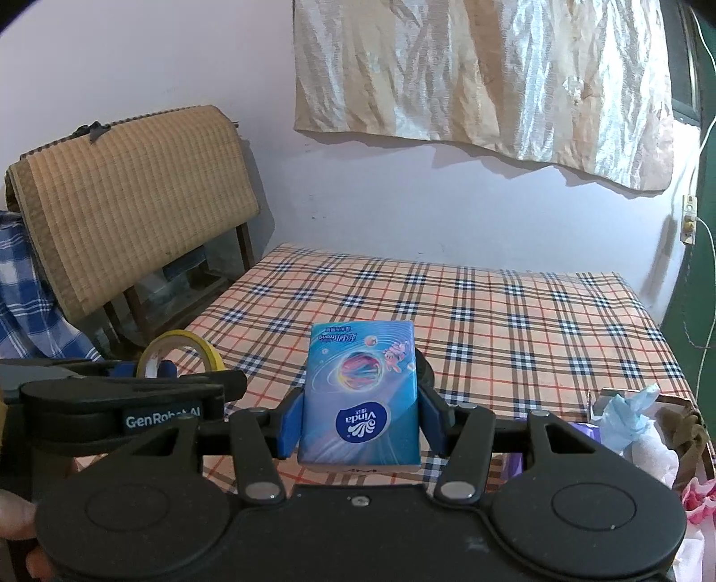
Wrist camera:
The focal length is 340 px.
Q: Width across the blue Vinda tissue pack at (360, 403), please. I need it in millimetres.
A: 44 millimetres
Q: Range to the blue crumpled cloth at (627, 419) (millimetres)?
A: 257 millimetres
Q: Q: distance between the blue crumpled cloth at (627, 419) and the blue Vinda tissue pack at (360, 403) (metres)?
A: 0.321 metres
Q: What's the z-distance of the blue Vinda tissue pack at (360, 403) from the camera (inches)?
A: 4.9 inches
